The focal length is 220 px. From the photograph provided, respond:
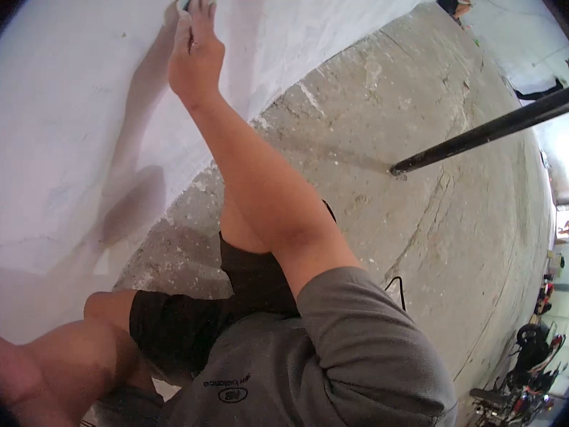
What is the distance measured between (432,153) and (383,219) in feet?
1.126

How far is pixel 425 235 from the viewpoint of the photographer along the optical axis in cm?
90.7

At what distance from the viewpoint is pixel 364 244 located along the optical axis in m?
0.822

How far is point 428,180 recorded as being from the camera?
930mm

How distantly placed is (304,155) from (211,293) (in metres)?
0.610

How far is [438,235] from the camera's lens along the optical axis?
0.920 m

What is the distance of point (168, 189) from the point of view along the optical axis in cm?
59.6

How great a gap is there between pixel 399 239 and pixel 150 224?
0.978m

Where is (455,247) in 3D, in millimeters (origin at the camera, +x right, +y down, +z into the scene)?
(931, 179, 922)

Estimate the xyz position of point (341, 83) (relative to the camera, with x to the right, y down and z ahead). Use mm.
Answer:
(268, -619, 886)

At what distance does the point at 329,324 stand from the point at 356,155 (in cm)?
79.7

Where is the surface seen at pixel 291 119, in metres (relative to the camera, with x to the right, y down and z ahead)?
(0.028, -0.374, 0.822)

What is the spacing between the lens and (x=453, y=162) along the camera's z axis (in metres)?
1.002

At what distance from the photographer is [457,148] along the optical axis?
502mm

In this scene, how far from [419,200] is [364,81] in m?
0.652

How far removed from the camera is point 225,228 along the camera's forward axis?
35.7 centimetres

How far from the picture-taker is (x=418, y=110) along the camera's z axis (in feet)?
3.212

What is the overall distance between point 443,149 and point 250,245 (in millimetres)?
672
